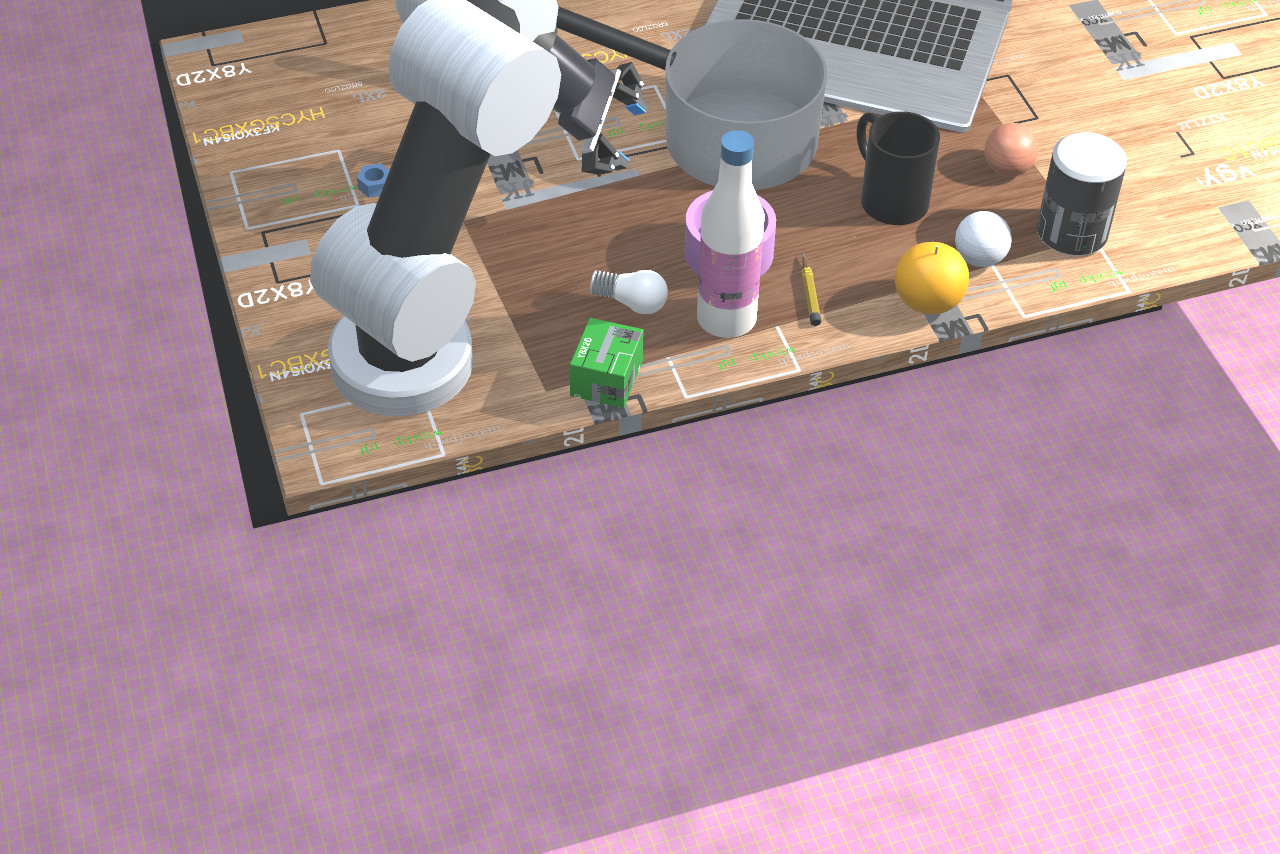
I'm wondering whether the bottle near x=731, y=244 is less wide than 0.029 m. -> No
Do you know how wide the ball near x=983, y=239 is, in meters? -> 0.05 m
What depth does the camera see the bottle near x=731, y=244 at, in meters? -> 1.95 m
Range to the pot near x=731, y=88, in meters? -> 2.29 m
